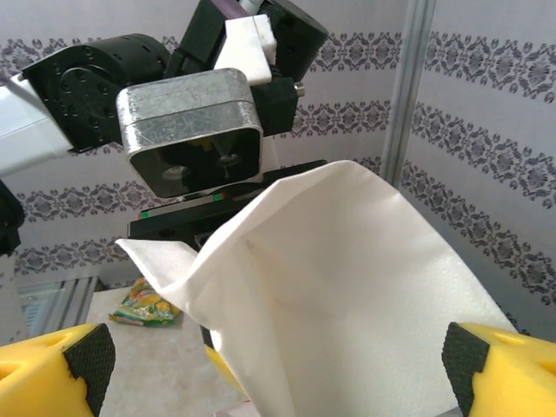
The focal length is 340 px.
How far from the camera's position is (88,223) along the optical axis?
2.407 ft

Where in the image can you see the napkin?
(347, 278)

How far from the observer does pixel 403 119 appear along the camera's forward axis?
2.518 ft

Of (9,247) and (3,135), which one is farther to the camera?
(9,247)

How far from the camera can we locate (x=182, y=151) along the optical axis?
11.6cm

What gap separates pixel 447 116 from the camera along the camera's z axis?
0.656 m

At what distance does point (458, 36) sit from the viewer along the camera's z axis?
1.978ft

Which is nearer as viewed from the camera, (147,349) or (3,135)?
(3,135)

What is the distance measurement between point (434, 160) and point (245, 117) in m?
0.689

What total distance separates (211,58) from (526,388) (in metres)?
0.202

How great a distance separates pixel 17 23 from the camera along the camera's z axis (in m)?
0.532

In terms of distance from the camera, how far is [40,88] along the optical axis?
0.206 meters

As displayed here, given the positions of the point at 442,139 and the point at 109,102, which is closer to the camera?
the point at 109,102

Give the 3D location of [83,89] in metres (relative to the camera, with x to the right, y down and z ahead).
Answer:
(-0.114, -0.073, 0.199)

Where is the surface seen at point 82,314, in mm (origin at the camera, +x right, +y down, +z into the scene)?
(-408, 215, 707)

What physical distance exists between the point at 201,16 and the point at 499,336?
0.200 metres

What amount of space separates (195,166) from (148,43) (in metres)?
0.160

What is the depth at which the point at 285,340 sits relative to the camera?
5.27 inches
